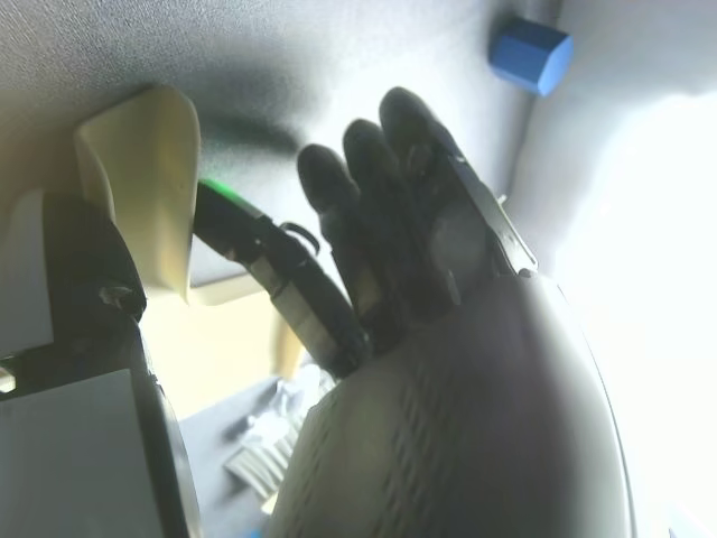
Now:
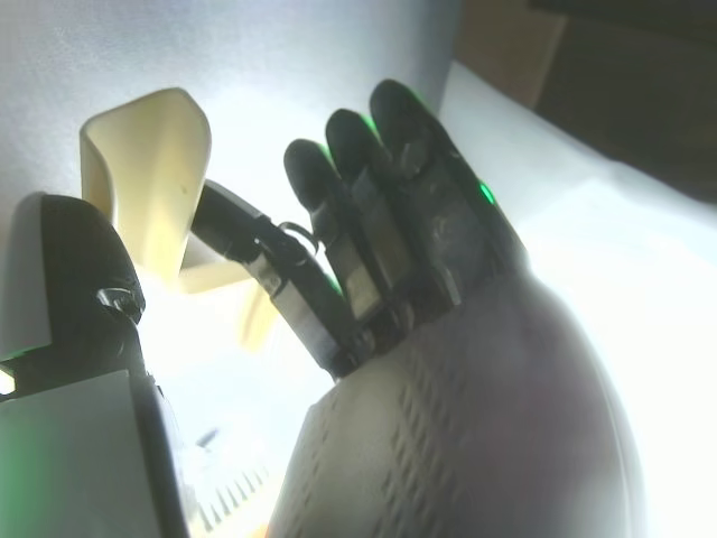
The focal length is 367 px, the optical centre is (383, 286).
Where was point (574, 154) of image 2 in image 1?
out of view
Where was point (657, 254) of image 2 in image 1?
out of view
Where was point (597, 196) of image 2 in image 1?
out of view
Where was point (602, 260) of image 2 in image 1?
out of view
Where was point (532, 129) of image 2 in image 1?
out of view
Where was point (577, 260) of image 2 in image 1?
out of view
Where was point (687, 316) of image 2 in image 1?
out of view
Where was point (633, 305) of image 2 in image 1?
out of view
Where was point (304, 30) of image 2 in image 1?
out of view
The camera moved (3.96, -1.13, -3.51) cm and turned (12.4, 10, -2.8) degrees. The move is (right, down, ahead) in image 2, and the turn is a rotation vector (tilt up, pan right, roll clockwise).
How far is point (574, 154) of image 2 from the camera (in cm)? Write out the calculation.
In image 1: out of view, so can't triangulate
Estimated depth: about 25.6 cm
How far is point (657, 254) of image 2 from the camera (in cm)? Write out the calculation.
In image 1: out of view, so can't triangulate
Estimated depth: about 22.7 cm
